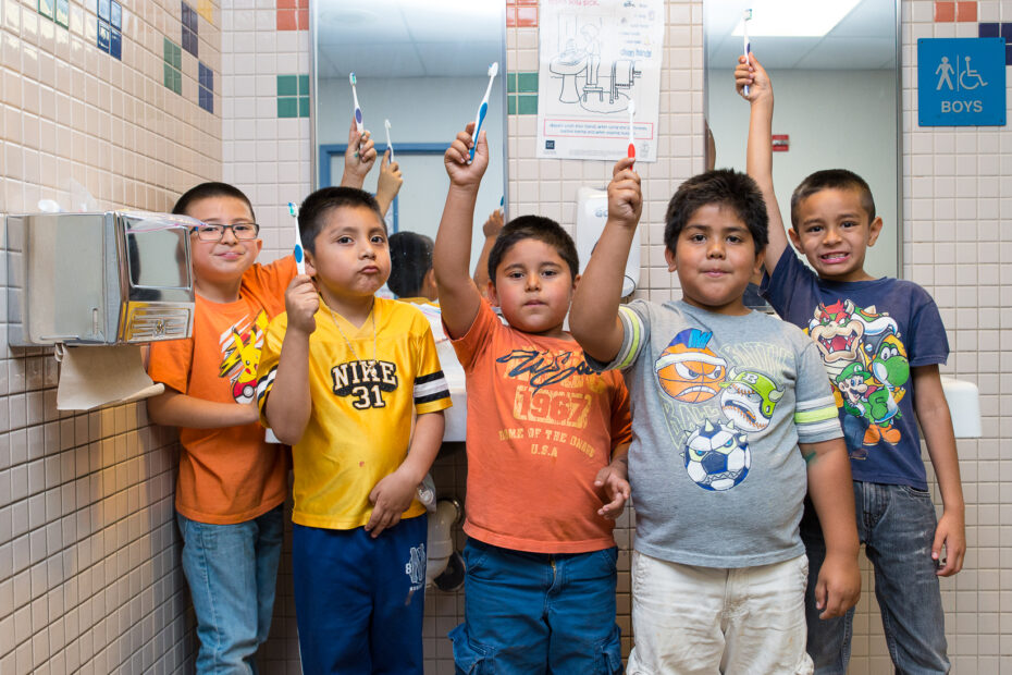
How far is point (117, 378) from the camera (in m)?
1.168
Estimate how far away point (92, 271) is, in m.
1.098
